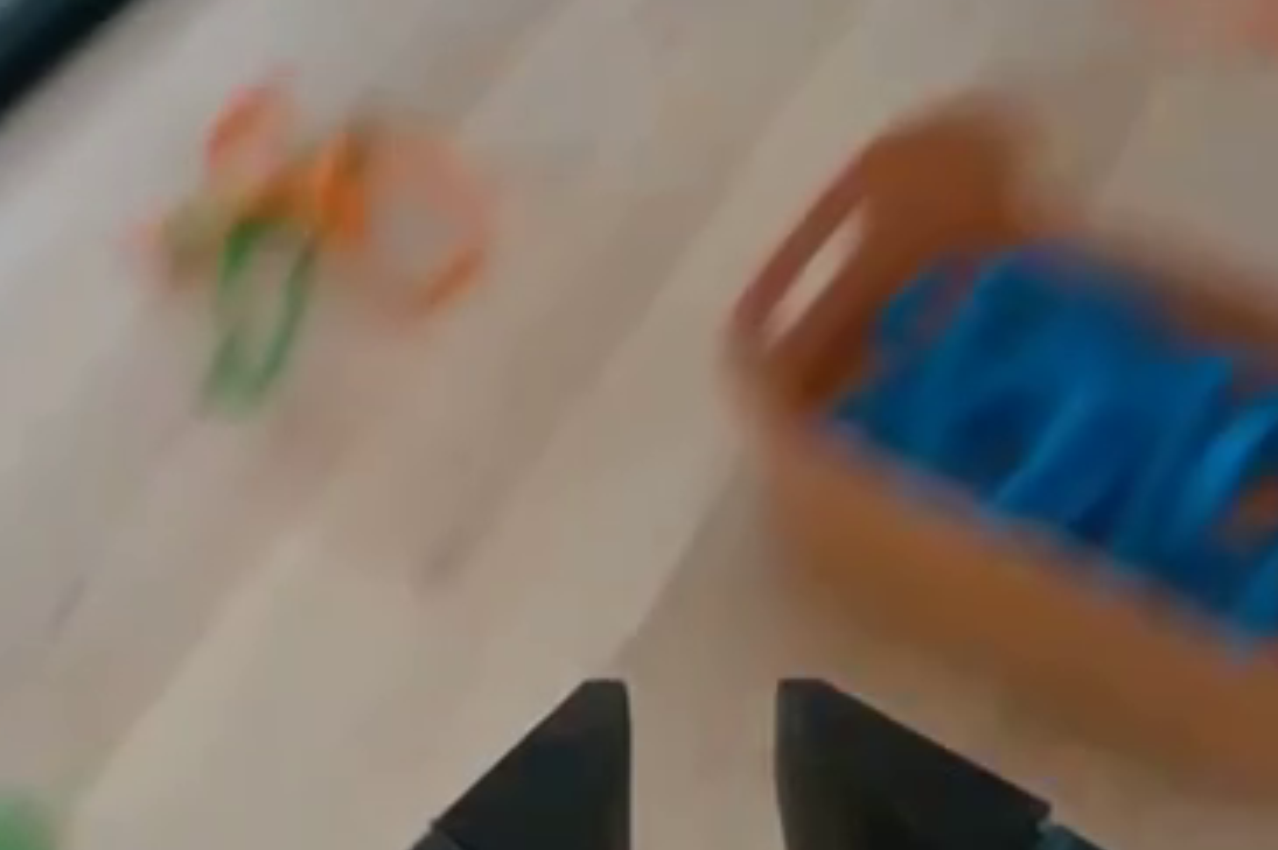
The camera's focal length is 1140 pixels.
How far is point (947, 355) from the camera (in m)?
0.242
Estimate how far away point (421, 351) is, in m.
0.316
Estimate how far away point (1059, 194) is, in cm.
31.4
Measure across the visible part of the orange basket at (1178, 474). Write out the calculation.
Physical size ≈ 10.5 cm
Opposite edges: (1094, 737), (1242, 278)
Apparent size = √((1242 - 1094)² + (737 - 278)²) = 482 px
